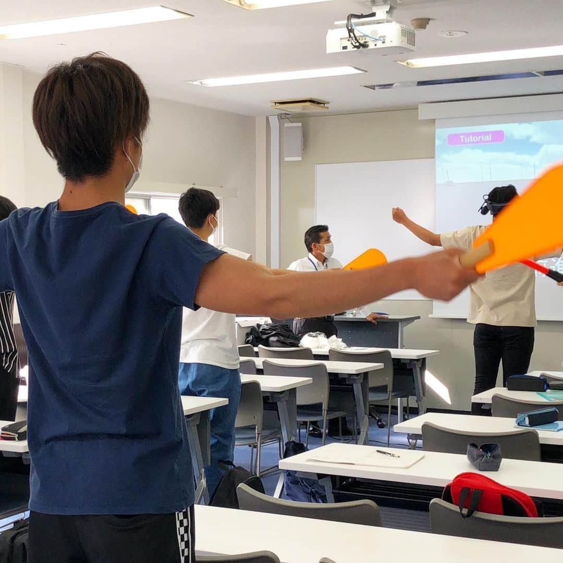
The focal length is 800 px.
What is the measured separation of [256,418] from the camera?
4805 mm

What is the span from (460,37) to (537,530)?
4756 mm

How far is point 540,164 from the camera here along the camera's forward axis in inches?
316

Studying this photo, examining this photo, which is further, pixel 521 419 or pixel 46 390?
pixel 521 419

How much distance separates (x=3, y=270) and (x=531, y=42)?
586 cm

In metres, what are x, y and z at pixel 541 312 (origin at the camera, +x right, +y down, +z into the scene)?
(2.66, 0.32, 8.16)

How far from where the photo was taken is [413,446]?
483 cm

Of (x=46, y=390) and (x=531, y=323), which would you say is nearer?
(x=46, y=390)

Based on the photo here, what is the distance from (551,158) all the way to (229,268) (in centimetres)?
743

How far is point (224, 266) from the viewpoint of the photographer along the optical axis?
1.14 m

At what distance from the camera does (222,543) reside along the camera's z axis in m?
2.06

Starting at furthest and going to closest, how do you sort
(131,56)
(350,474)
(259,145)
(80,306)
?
(259,145), (131,56), (350,474), (80,306)

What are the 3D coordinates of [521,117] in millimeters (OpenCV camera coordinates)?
(2460, -1689, 8195)

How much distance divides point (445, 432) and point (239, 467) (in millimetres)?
882

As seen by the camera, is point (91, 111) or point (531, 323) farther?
point (531, 323)

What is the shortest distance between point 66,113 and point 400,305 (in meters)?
7.95

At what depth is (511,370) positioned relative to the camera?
5352 millimetres

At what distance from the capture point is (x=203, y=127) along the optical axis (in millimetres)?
8961

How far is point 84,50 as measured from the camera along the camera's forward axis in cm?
637

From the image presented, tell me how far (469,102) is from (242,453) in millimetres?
4382

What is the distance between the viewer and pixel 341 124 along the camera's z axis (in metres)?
9.39

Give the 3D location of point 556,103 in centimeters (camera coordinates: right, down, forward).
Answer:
(275, -178, 798)

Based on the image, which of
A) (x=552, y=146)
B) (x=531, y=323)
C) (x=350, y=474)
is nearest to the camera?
(x=350, y=474)
